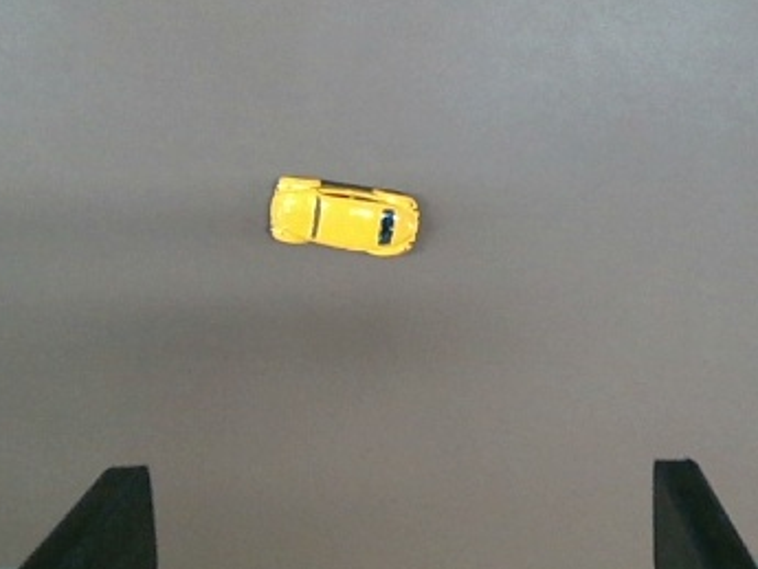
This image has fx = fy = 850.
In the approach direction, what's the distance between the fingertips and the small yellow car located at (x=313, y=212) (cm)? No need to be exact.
approx. 42 centimetres
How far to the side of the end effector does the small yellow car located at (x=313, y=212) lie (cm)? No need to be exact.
9 centimetres to the left
